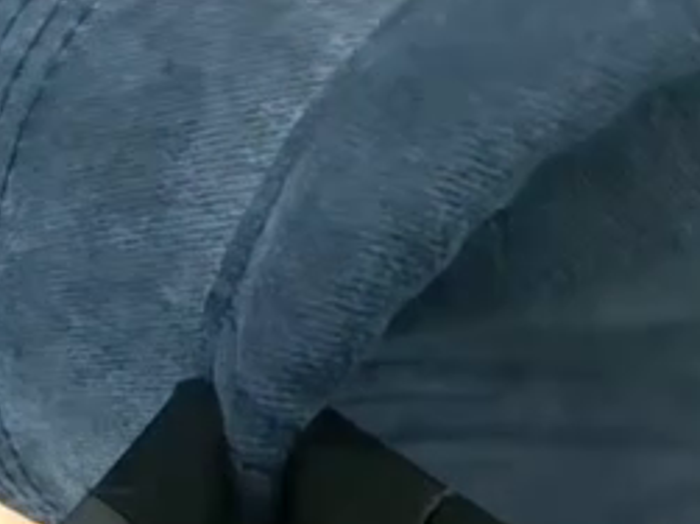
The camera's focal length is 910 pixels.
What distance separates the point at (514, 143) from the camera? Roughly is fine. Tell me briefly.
Somewhere near 93mm.

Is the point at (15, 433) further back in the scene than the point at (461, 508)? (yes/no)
Yes

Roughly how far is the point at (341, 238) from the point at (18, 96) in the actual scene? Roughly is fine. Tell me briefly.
They're about 51mm apart.

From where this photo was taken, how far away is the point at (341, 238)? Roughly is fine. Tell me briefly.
About 89mm.

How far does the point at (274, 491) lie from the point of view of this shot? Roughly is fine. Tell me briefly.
Around 89mm.

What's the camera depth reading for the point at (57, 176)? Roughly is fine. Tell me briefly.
I'd say 110mm.

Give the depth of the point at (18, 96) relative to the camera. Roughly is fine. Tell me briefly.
That's 111mm.

